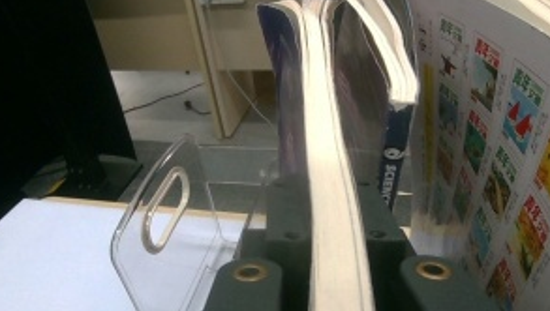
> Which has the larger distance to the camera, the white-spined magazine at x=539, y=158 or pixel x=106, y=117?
pixel x=106, y=117
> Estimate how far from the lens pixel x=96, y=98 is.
148.8 cm
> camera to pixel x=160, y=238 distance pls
31.8 cm
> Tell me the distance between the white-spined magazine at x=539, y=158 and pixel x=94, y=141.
164.1 cm
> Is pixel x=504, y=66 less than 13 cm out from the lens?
no
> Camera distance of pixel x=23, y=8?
127.6 cm
